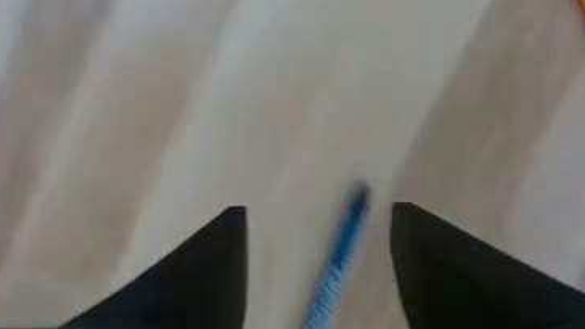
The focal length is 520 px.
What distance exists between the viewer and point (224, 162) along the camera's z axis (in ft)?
0.707

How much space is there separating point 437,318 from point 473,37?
0.154 meters

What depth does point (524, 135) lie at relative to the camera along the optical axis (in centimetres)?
22.0

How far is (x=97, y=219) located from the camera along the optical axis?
0.715 ft

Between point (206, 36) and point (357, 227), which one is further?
point (357, 227)

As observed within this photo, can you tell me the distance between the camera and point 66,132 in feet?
0.686

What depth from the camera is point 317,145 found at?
8.51 inches

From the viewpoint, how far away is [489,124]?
0.218 metres

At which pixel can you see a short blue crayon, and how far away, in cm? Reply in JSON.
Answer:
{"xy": [328, 280], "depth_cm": 22.8}

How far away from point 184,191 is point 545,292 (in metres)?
0.167

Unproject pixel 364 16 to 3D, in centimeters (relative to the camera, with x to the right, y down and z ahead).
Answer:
(2.8, -5.9, 20.6)

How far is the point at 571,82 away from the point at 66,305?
9.18 inches

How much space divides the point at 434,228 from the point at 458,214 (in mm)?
140

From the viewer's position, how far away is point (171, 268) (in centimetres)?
7.6

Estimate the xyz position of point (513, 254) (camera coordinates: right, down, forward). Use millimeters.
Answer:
(95, 39, 231)

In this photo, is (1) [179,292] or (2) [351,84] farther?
(2) [351,84]

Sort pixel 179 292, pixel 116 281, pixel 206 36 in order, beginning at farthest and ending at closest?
1. pixel 116 281
2. pixel 206 36
3. pixel 179 292

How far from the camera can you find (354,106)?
0.700 feet
